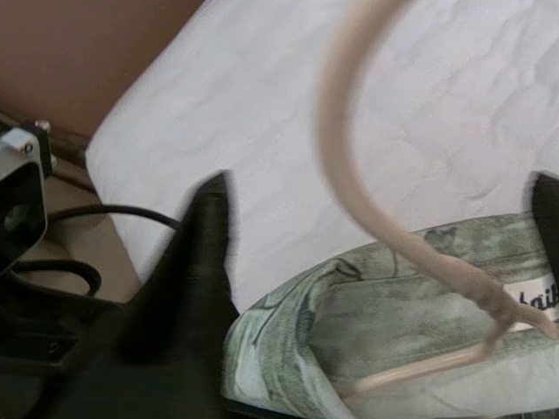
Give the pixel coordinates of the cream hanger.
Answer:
[394,243]

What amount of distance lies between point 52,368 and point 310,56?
543 millimetres

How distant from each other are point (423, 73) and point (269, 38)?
0.236m

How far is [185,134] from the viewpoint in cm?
74.1

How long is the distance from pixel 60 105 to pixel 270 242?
1.255m

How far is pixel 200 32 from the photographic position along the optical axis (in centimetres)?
82.2

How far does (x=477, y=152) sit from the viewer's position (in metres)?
0.532

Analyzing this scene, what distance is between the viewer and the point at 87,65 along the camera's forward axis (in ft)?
5.361

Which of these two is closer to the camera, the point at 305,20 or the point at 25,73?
the point at 305,20

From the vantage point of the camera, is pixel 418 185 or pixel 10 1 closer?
pixel 418 185

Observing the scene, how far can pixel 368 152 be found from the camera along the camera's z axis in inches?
23.49

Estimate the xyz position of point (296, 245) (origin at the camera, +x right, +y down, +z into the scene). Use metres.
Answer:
(0.019, 0.038, 0.606)

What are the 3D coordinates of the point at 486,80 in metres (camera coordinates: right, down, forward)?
(0.210, -0.130, 0.552)

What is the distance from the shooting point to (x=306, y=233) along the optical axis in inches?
23.76

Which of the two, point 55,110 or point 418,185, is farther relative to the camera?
point 55,110

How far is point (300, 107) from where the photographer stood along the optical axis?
0.665 metres

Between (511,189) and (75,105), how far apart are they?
1.458 m

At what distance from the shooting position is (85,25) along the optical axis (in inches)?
61.64
